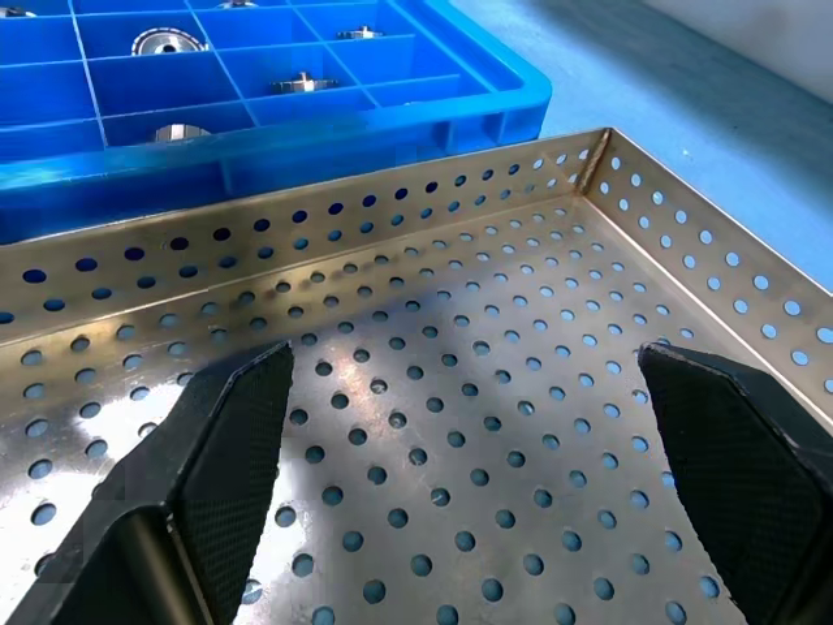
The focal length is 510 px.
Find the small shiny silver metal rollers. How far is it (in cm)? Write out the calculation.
Location: (165, 42)
Edges: (135, 42), (196, 38)
Apparent size = √((196 − 135)² + (42 − 38)²) = 61 px
Real size ≈ 3.0 cm
Depth = focal length × real size / apparent size = 510 × 3.0 / 61 = 25.1 cm
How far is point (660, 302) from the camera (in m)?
0.23
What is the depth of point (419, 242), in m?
0.23
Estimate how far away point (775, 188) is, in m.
0.30
